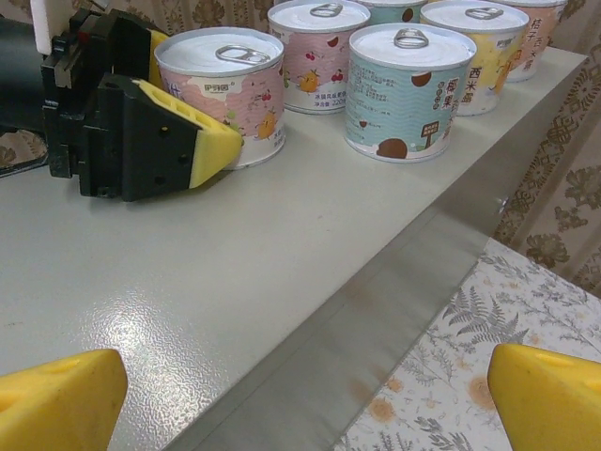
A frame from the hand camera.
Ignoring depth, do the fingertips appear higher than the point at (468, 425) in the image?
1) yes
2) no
1)
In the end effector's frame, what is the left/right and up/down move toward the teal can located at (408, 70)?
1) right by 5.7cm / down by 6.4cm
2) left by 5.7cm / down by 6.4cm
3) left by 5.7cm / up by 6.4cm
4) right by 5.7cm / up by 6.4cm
4)
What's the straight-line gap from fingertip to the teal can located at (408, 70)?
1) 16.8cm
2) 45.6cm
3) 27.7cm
1)
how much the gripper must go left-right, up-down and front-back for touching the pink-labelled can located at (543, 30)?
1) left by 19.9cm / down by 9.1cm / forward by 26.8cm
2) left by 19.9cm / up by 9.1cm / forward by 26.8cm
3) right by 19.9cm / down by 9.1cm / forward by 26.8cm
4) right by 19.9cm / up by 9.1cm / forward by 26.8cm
4)
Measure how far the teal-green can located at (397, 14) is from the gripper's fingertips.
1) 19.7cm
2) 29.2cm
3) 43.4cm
2)
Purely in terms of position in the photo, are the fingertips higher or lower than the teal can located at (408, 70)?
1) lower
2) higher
1)
